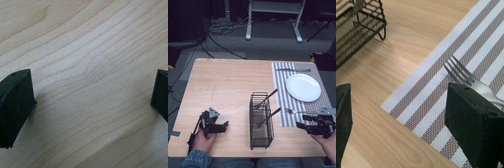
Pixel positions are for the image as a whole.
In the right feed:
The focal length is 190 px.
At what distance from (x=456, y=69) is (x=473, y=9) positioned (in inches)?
4.53

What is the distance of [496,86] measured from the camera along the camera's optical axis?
22.7cm

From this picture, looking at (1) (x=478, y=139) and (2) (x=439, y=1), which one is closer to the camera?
(1) (x=478, y=139)

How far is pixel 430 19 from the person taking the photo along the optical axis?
298 millimetres

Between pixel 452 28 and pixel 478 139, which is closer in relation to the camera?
pixel 478 139

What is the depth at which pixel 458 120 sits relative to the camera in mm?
93

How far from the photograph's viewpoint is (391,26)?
296 mm

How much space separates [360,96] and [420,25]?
0.468 ft

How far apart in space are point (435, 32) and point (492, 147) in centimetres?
22.5

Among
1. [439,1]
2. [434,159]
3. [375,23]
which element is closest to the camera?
[434,159]

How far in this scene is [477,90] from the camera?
0.223 m

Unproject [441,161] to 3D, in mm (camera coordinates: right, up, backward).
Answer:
(19, -73, -185)

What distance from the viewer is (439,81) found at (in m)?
0.235

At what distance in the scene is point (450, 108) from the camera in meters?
0.101

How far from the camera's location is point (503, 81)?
23.0 cm

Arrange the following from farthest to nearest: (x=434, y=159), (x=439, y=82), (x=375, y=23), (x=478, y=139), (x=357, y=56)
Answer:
(x=375, y=23) > (x=357, y=56) > (x=439, y=82) > (x=434, y=159) > (x=478, y=139)

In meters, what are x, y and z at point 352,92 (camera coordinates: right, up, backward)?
(-0.087, -0.011, -0.233)

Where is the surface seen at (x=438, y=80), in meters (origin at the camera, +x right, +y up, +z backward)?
(0.021, 0.005, -0.236)

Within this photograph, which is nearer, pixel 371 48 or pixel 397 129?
pixel 397 129

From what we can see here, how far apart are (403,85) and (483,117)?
165 millimetres

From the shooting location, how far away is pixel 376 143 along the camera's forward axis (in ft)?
0.642

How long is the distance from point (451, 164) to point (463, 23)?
0.195 metres

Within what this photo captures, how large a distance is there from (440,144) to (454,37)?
150 millimetres
